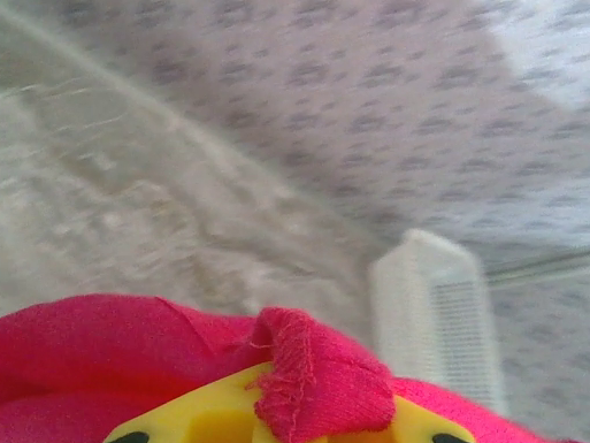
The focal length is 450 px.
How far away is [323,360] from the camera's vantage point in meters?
0.08

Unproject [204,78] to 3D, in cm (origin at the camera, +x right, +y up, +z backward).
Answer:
(-11.4, 17.8, -56.0)

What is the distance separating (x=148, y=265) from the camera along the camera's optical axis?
0.50 metres

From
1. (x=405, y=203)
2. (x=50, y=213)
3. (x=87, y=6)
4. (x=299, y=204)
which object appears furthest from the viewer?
(x=405, y=203)

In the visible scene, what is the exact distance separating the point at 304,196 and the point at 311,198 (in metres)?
0.02

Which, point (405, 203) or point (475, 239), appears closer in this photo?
point (405, 203)

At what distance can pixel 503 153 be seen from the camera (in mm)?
639

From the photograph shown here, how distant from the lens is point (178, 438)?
0.06 metres

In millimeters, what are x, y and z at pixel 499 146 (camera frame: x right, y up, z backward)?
(283, 103, -627)

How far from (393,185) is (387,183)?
0.48 inches

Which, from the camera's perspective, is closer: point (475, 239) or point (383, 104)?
point (383, 104)

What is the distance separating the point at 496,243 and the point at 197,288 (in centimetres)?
60.8

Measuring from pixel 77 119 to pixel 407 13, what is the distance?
1.211 ft

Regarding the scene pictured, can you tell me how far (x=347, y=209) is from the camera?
80.4 centimetres

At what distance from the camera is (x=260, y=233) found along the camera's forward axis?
0.64 m

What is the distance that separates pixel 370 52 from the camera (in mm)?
504

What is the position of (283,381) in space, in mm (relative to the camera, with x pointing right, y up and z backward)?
(-2, -26, -75)

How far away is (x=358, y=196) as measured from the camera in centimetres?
77.0

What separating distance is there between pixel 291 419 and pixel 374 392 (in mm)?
15

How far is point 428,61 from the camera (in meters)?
0.51

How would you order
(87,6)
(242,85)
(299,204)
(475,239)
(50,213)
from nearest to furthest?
(50,213)
(87,6)
(242,85)
(299,204)
(475,239)

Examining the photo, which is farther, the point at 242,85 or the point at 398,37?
the point at 242,85
